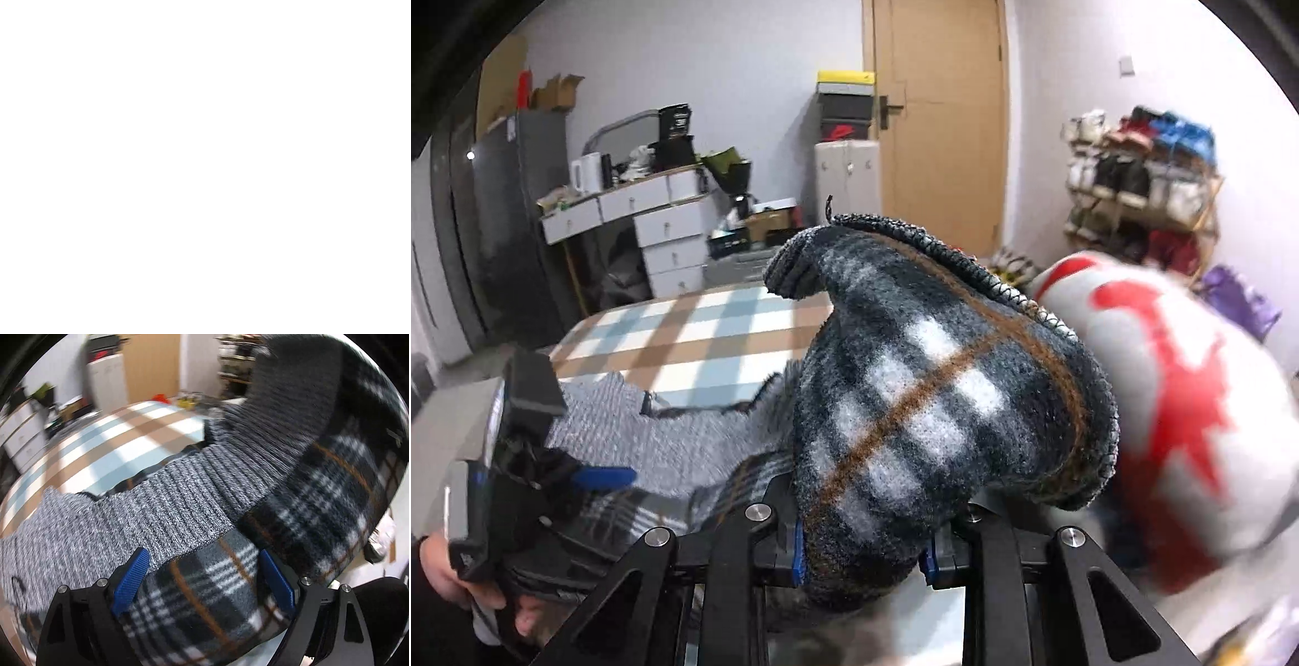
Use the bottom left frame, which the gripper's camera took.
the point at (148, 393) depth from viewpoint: 4 feet
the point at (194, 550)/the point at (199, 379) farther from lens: the point at (199, 379)
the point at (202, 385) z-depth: 4 feet
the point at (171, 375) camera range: 4 feet
